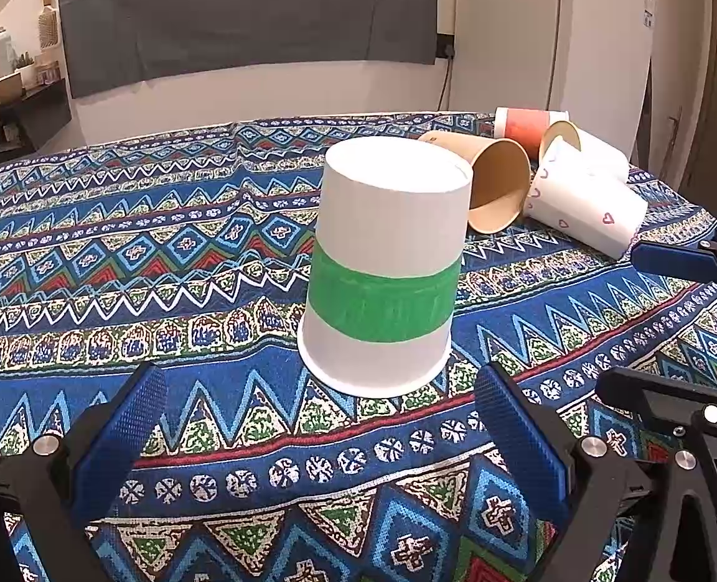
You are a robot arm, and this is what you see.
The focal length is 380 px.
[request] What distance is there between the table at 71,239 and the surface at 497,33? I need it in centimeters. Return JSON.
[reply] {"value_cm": 117.4}
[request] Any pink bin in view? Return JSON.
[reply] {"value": false}
